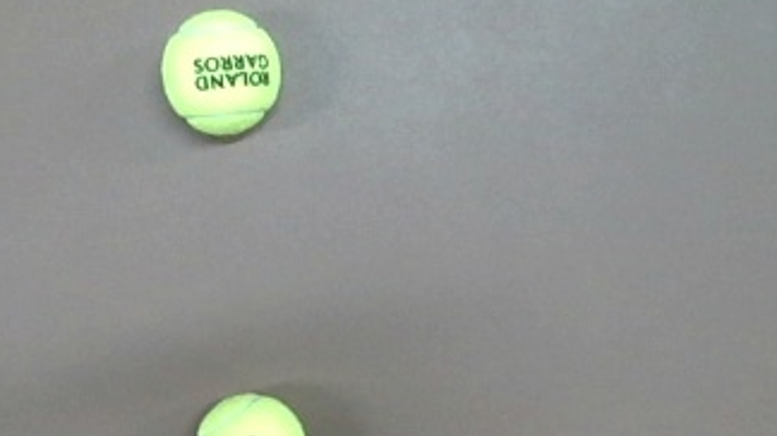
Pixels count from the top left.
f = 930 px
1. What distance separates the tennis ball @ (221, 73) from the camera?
505 mm, roughly.
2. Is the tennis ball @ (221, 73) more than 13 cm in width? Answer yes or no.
no
